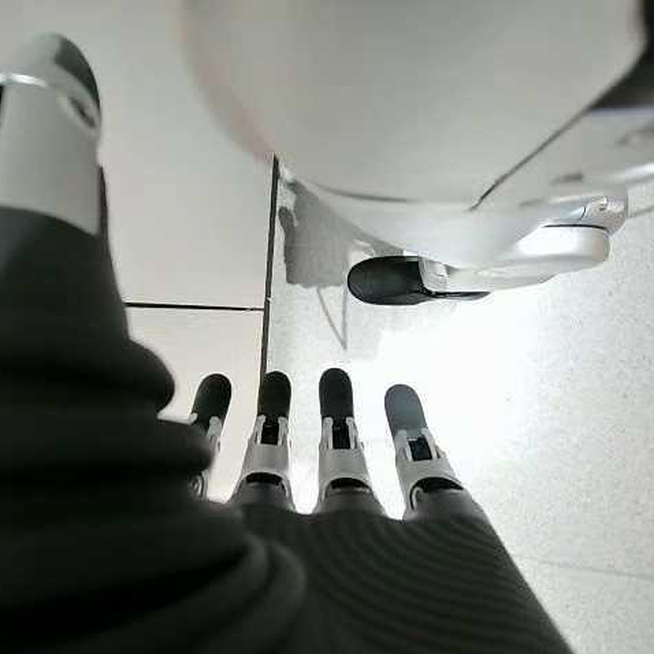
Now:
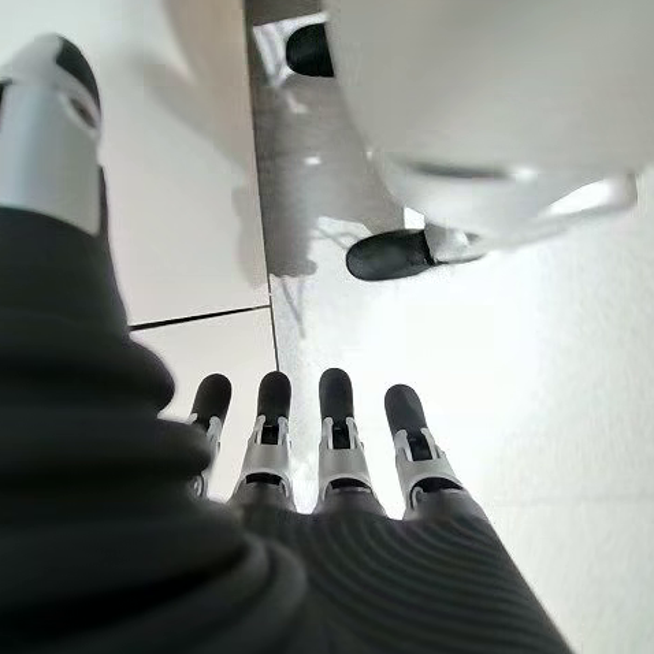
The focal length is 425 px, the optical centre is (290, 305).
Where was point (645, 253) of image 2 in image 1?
[649, 320]
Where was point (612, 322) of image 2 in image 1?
[605, 383]
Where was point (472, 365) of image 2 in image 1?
[456, 402]
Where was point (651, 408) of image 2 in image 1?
[632, 477]
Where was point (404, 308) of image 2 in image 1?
[398, 334]
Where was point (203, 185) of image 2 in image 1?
[214, 184]
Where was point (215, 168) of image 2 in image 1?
[230, 170]
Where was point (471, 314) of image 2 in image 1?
[463, 350]
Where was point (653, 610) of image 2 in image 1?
out of view
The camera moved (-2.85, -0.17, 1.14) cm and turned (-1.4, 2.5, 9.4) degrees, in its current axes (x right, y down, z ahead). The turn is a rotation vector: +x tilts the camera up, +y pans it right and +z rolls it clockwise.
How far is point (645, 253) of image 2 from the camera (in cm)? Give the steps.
In image 1: (649, 320)
Lens distortion: too large to triangulate
Estimated depth ≈ 55.4 cm
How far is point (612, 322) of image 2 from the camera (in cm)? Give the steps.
In image 1: (605, 383)
Lens distortion: too large to triangulate
Estimated depth ≈ 54.5 cm
